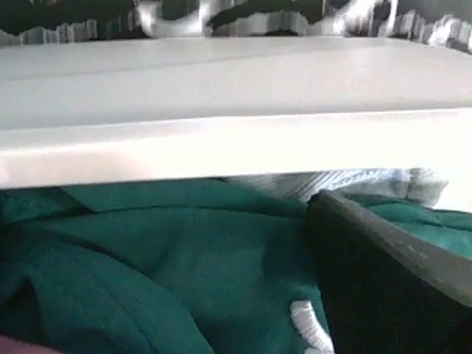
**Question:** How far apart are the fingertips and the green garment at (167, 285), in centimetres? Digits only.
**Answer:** 2.3

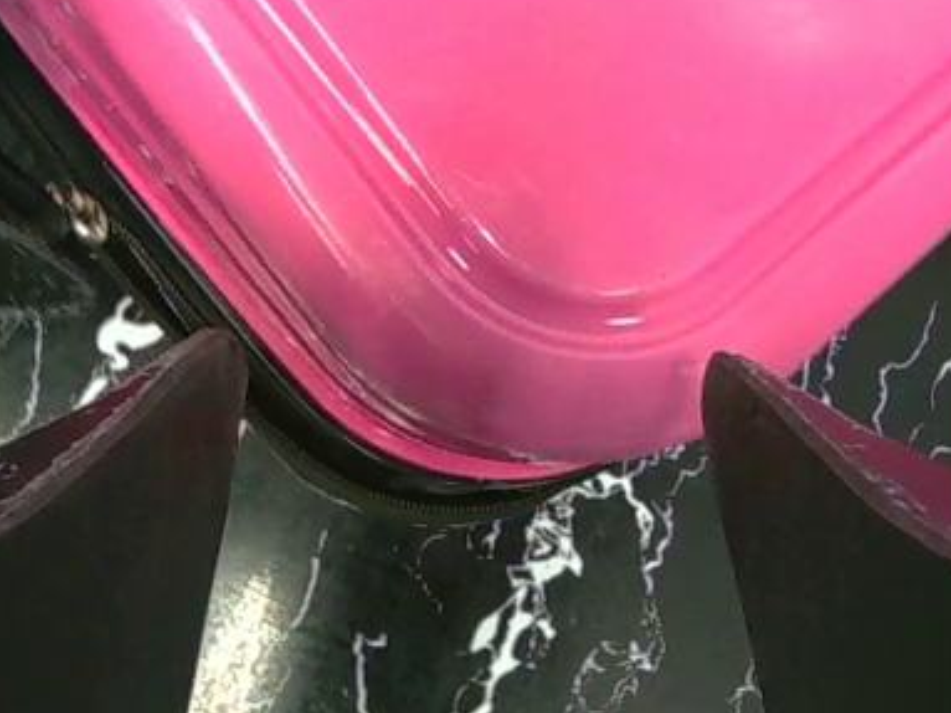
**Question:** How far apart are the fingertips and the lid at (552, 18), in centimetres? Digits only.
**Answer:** 6.2

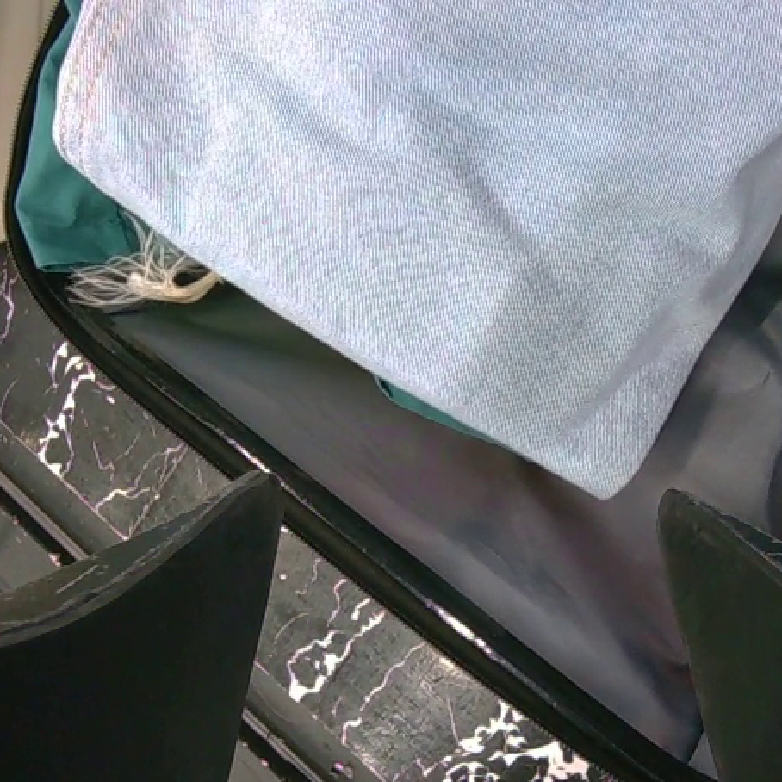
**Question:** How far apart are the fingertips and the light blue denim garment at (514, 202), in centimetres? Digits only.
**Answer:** 12.4

